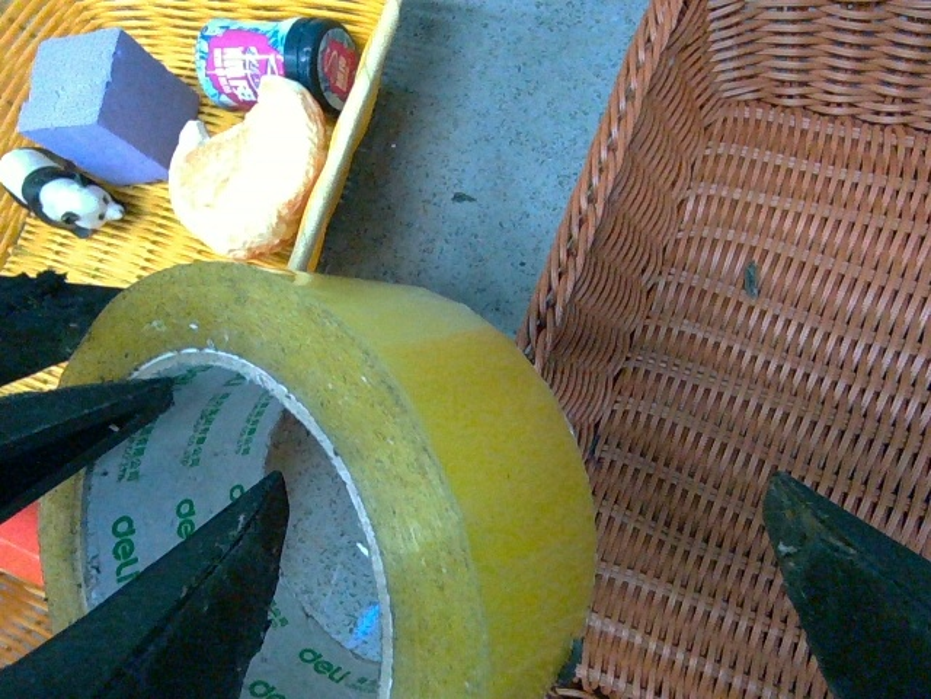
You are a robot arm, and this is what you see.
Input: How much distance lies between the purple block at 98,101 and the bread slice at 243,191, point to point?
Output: From the purple block at 98,101 to the bread slice at 243,191 it is 10.6 centimeters.
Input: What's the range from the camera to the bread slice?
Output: The distance from the camera to the bread slice is 28.1 centimeters.
